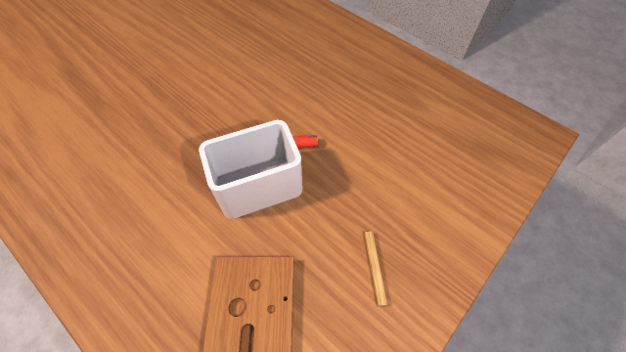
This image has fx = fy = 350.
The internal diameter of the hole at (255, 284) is 1.4 centimeters.
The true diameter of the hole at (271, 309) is 0.9 centimeters.
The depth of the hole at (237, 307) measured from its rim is 0.9 centimeters.
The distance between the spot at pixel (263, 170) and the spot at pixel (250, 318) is 20.6 centimeters.
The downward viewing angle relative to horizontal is 60 deg.
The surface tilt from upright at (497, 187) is 90 deg.
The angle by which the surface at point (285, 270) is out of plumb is 90 deg.
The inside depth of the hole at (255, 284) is 0.7 centimeters.
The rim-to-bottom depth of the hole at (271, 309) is 0.5 centimeters.
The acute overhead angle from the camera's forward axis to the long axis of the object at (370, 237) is 6 deg.
